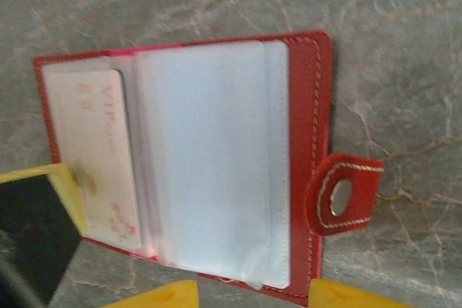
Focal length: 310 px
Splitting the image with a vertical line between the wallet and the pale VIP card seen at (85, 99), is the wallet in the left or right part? Right
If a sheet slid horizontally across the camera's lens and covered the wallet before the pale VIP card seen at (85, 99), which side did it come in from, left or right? Right
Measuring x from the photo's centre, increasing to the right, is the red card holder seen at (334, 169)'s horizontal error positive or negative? Positive
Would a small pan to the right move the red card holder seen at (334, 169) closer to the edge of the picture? No
